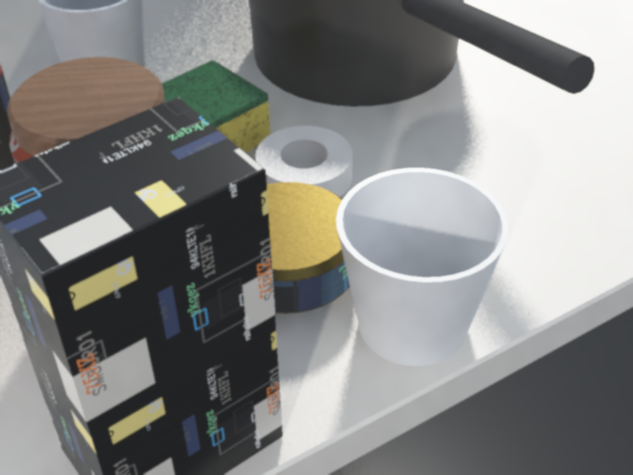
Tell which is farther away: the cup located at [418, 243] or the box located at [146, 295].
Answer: cup
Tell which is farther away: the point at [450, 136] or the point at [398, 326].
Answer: point at [450, 136]
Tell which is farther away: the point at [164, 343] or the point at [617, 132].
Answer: point at [617, 132]
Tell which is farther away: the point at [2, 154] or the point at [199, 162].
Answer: point at [2, 154]
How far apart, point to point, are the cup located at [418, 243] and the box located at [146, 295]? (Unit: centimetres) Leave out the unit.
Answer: 21.6
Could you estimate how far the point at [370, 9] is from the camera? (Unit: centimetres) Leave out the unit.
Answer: 61.5
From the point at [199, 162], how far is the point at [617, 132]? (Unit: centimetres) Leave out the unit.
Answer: 40.2
